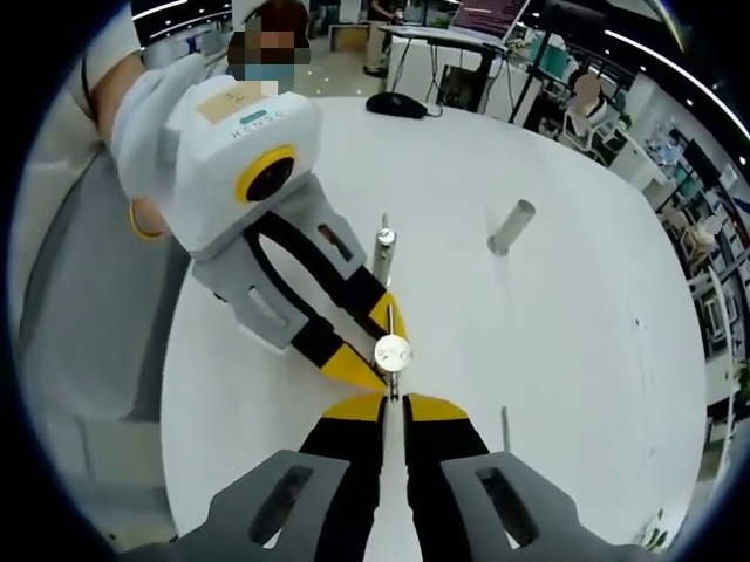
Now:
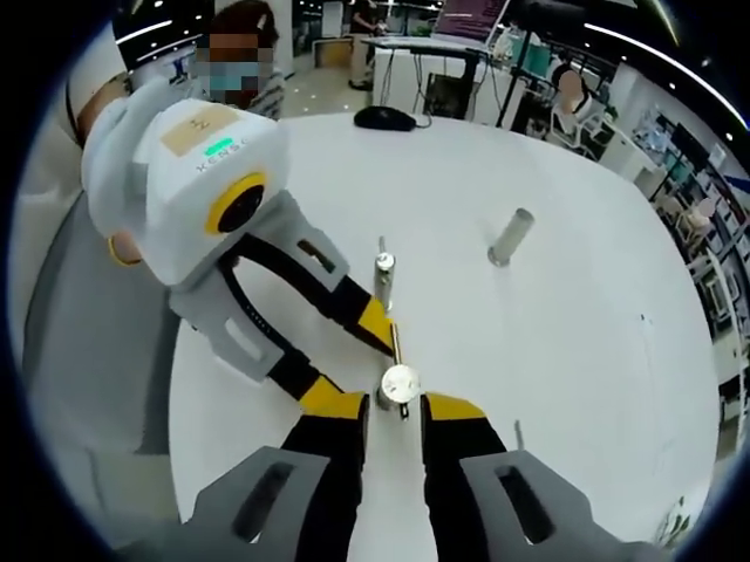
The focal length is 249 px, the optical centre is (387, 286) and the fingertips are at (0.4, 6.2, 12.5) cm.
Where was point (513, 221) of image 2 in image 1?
[514, 212]
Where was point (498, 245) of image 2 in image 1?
[499, 234]
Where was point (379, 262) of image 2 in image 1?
[380, 237]
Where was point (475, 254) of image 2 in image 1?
[476, 243]
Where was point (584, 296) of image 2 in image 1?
[580, 293]
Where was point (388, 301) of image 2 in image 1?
[387, 277]
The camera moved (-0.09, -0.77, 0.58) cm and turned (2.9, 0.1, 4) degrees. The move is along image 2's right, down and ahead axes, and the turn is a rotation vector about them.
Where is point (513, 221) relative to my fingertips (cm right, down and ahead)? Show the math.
In image 1: (514, 212)
Lens distortion: too large to triangulate
Estimated depth ≈ 19.5 cm
Right of the camera ≈ 11.2 cm
Down from the camera ≈ -5.7 cm
From the fingertips = (right, down, depth) - fingertips = (11.2, -5.7, 19.5) - (0.4, 6.2, 12.5) = (10.8, -11.9, 7.0) cm
Between the fingers? no
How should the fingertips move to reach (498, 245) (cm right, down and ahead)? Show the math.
In image 1: (499, 234)
Lens distortion: small
With the camera's turn undone = (499, 234) rotated by (-2.9, -0.1, -4) degrees = (494, 239)
Shift in y = 239 - 245 = -6 px, too small to triangulate
Estimated depth ≈ 22.5 cm
Right of the camera ≈ 10.9 cm
Down from the camera ≈ -4.0 cm
From the fingertips = (right, down, depth) - fingertips = (10.9, -4.0, 22.5) - (0.4, 6.2, 12.5) = (10.5, -10.2, 10.0) cm
Between the fingers? no
